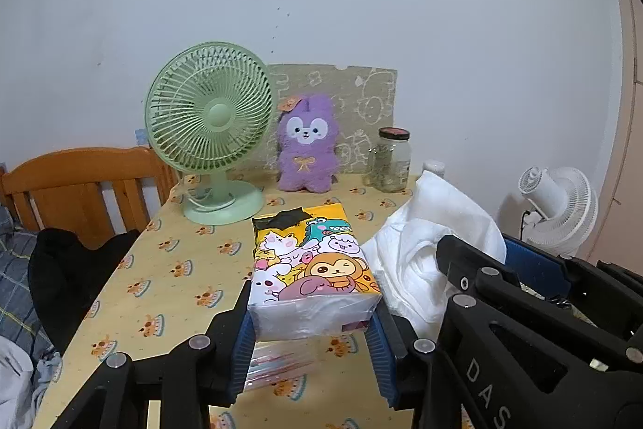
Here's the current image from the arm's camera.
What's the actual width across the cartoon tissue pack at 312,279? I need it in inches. 1.8in.
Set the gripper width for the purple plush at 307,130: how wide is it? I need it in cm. 12.2cm.
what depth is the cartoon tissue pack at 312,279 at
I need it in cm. 10.2cm.
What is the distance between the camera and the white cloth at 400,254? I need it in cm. 12.5cm.
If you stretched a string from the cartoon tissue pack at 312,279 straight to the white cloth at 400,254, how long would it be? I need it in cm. 4.6cm.
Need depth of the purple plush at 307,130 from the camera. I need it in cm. 60.6cm.
